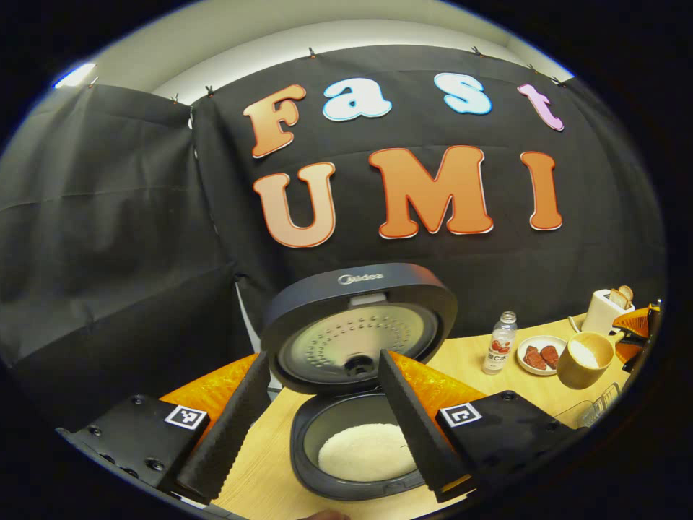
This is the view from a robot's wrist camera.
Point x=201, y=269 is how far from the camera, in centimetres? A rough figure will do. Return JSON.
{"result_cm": 78}
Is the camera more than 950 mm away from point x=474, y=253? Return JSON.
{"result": false}
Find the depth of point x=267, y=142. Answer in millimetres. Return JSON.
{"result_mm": 765}
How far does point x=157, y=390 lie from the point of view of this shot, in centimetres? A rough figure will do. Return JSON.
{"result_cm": 43}
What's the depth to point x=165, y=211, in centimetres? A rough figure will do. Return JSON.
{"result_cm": 63}
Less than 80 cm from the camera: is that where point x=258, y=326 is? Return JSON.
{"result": false}
